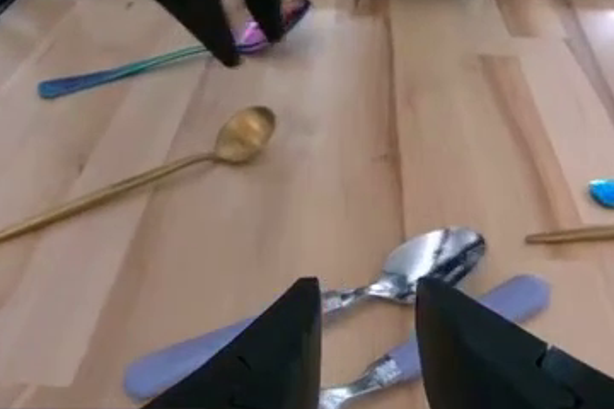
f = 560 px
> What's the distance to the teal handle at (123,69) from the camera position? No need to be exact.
406 mm
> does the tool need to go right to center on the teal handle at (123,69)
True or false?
false
